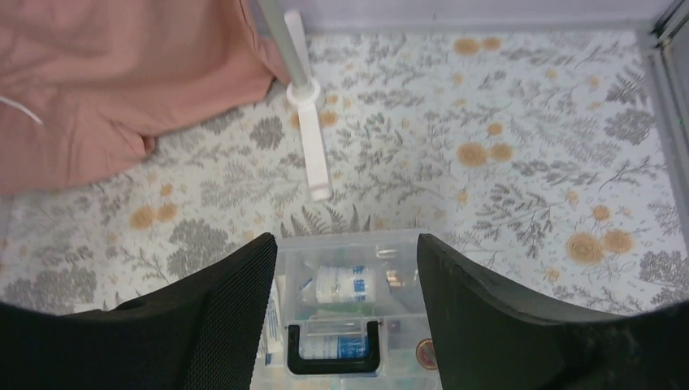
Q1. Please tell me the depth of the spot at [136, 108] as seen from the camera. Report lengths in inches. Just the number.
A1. 20.6

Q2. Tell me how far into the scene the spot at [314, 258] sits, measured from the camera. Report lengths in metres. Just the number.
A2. 0.340

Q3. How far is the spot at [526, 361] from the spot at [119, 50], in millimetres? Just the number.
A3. 547

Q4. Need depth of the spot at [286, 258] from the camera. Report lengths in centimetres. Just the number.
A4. 34.5

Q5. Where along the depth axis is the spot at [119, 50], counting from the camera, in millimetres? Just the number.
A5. 444

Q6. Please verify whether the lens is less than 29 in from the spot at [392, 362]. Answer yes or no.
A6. yes

